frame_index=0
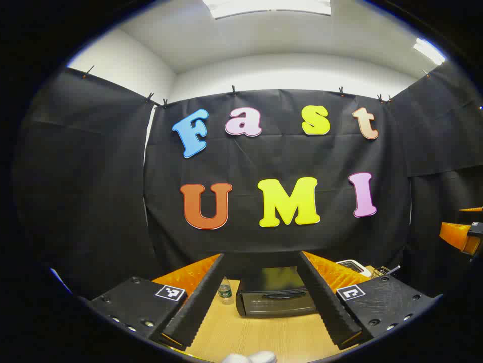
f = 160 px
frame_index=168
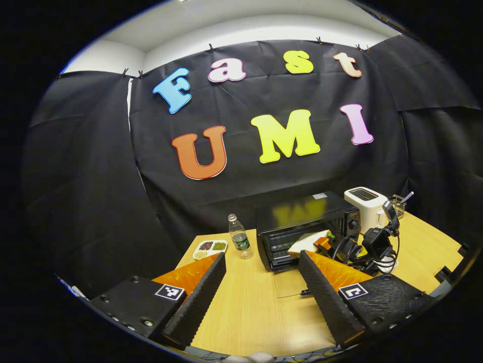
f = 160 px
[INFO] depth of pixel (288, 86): 68.1 centimetres.
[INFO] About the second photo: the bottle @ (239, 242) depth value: 51.4 centimetres.
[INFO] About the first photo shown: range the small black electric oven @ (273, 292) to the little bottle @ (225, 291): 19.7 centimetres.
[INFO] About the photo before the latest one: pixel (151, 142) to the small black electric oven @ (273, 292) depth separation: 52.8 centimetres.
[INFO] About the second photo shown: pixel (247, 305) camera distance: 31.0 centimetres.
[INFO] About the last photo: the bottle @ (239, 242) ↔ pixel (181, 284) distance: 46.1 centimetres.
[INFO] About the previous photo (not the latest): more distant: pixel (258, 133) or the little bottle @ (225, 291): Pixel (258, 133).
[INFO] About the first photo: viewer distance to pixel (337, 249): 65.9 centimetres.
